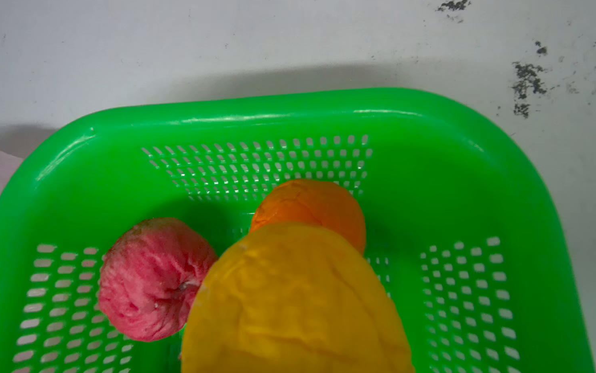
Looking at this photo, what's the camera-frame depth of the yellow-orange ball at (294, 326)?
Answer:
Roughly 2.4 inches.
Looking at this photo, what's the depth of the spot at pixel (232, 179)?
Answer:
Roughly 7.2 inches.
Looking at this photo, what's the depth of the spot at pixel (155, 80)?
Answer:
Roughly 10.7 inches.
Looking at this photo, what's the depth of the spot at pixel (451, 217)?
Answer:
Roughly 5.7 inches.
